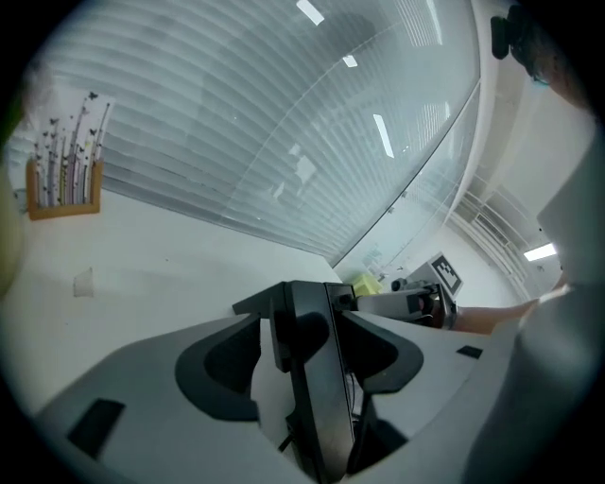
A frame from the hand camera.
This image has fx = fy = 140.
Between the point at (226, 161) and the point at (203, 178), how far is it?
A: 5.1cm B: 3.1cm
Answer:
A
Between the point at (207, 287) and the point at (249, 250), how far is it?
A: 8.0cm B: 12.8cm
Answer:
B
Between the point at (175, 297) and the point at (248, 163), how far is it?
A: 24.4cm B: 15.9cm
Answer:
A
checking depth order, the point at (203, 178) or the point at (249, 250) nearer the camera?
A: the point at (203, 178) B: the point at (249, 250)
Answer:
A
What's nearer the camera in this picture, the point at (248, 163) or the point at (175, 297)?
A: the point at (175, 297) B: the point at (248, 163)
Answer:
A
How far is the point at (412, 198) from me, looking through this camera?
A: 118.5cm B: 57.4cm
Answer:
B
